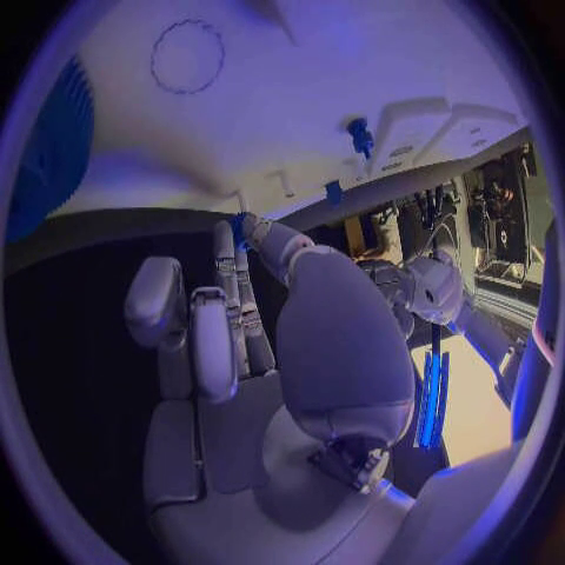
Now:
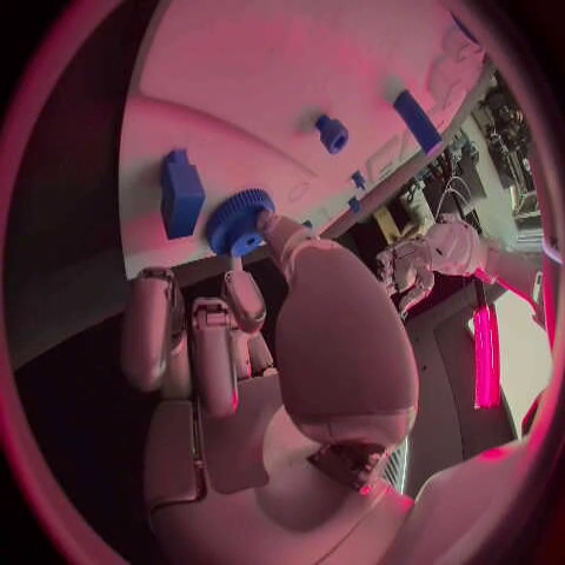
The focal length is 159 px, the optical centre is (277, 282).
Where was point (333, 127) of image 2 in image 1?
moved
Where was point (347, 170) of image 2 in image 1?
[351, 96]
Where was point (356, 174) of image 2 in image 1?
[360, 125]
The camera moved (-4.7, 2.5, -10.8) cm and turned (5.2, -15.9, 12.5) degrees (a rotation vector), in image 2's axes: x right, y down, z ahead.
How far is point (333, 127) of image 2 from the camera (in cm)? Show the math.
Same point in image 1: it moved, so can't triangulate
Estimated depth ≈ 6.2 cm
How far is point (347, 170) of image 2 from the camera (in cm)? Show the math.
Same point in image 1: (351, 96)
Lens distortion: too large to triangulate
Estimated depth ≈ 16.2 cm
